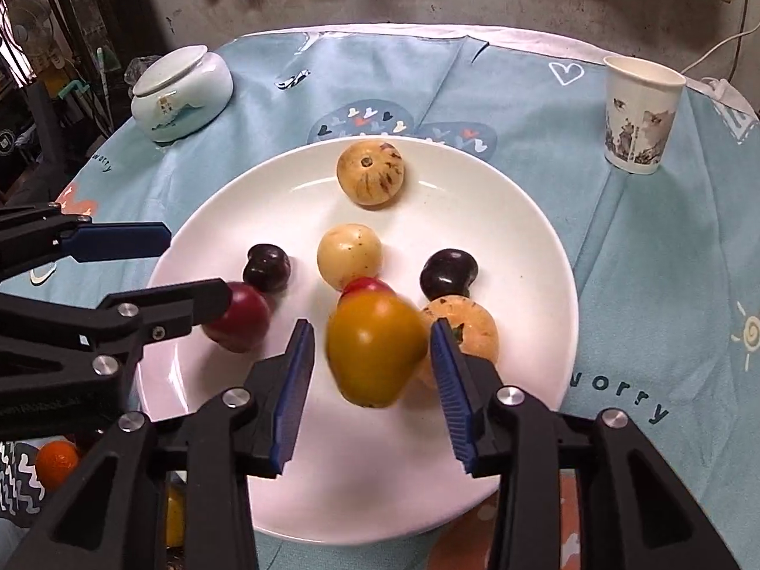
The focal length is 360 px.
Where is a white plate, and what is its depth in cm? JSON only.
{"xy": [366, 475], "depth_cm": 14.4}
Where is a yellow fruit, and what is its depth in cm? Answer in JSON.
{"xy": [376, 335], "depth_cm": 10.5}
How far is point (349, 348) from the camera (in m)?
0.106
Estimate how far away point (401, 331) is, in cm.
10.7
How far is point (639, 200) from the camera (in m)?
0.213
